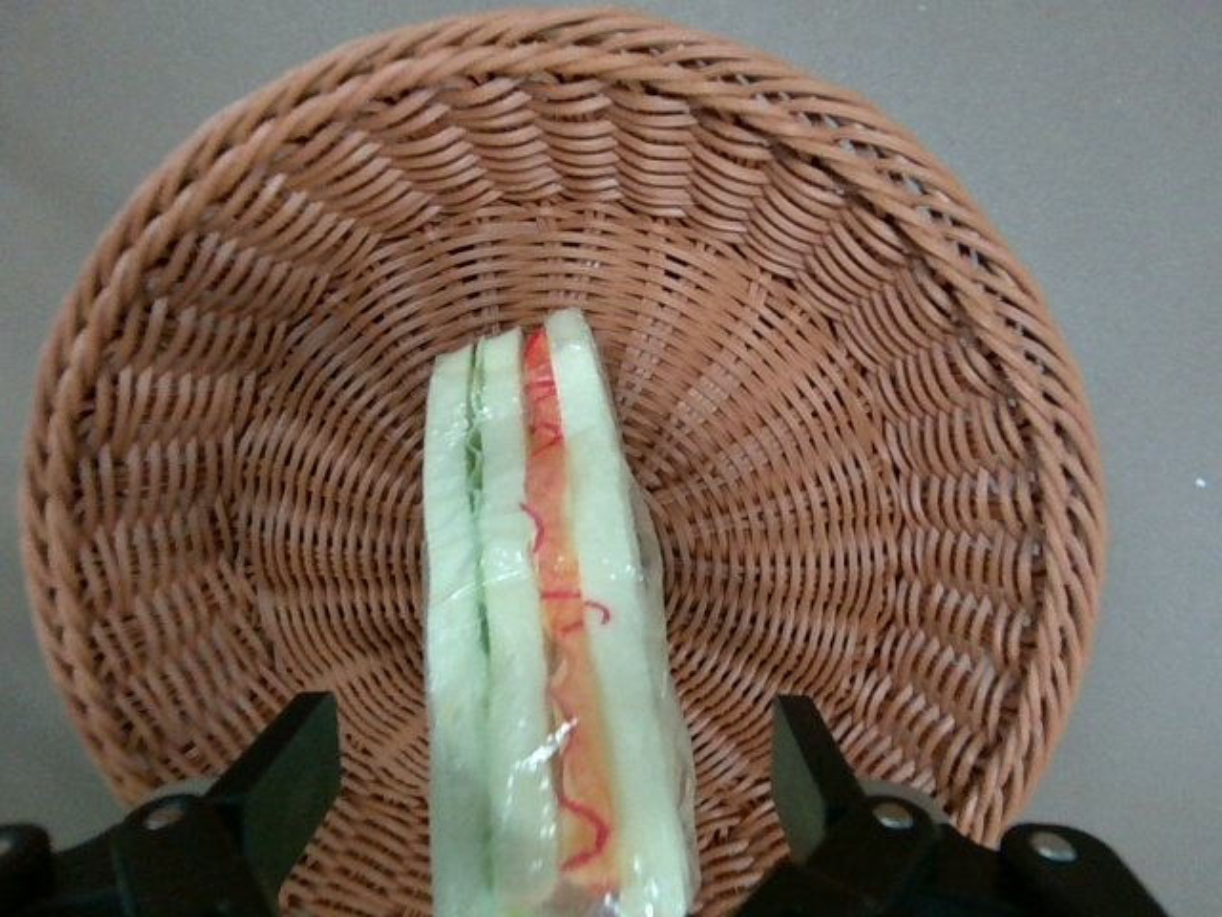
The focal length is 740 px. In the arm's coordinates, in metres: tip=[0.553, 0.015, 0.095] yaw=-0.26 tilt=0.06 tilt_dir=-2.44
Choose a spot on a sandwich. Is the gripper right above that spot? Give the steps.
Sandwich: pixel (552, 629)
Spot straight below the gripper: (561, 705)
Offset right in the picture ≈ -0.001 m
Offset up in the picture ≈ 0.018 m
Picture right, in the arm's axes = (cos(yaw), sin(yaw)) = (cos(-0.26), sin(-0.26)) = (0.966, -0.257)
Picture up, in the arm's axes = (-sin(yaw), cos(yaw)) = (0.257, 0.966)
Move = offset right · picture right + offset up · picture up = -0.001 · (0.966, -0.257) + 0.018 · (0.257, 0.966) = (0.004, 0.018) m
New position = tip + move = (0.553, 0.015) + (0.004, 0.018) = (0.557, 0.033) m
Distance to move = √(0.004² + 0.018²) = 0.018 m
Lined up (within 0.02 m)? 0.018 < 0.02, so yes
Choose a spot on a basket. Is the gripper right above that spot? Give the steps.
Basket: pixel (858, 384)
Spot straight below the gripper: (561, 705)
Offset right in the picture ≈ 0.085 m
Offset up in the picture ≈ 0.061 m
Picture right, in the arm's axes = (cos(yaw), sin(yaw)) = (cos(-0.26), sin(-0.26)) = (0.966, -0.257)
Picture up, in the arm's axes = (-sin(yaw), cos(yaw)) = (0.257, 0.966)
Move = offset right · picture right + offset up · picture up = 0.085 · (0.966, -0.257) + 0.061 · (0.257, 0.966) = (0.098, 0.037) m
New position = tip + move = (0.553, 0.015) + (0.098, 0.037) = (0.651, 0.052) m
Distance to move = √(0.098² + 0.037²) = 0.105 m
Lined up (within 0.02 m)? 0.105 ≥ 0.02, so no
